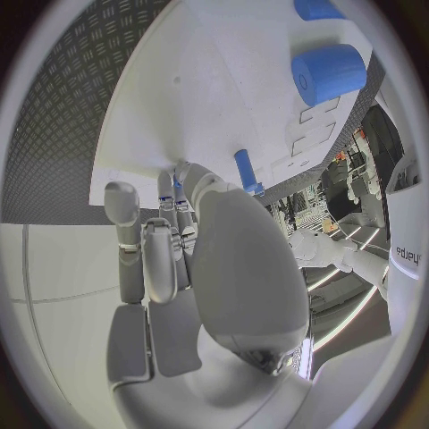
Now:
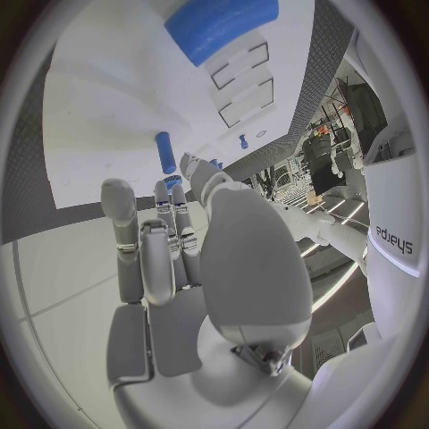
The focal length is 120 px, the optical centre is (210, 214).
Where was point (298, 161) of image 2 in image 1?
[314, 187]
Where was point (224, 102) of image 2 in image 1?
[299, 135]
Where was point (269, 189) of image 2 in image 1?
[291, 216]
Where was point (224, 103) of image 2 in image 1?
[299, 135]
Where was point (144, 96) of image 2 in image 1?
[244, 107]
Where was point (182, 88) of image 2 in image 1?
[274, 112]
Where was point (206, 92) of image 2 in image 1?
[285, 122]
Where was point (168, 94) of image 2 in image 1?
[262, 114]
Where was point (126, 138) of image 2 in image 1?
[205, 143]
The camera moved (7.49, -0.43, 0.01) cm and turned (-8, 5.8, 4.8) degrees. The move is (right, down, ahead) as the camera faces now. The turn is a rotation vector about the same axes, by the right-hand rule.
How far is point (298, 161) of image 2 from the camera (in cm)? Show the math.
Match in image 1: (314, 187)
Lens distortion: too large to triangulate
Estimated depth ≈ 218.6 cm
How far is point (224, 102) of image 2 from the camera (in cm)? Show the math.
Match in image 1: (299, 135)
Lens distortion: too large to triangulate
Estimated depth ≈ 10.8 cm
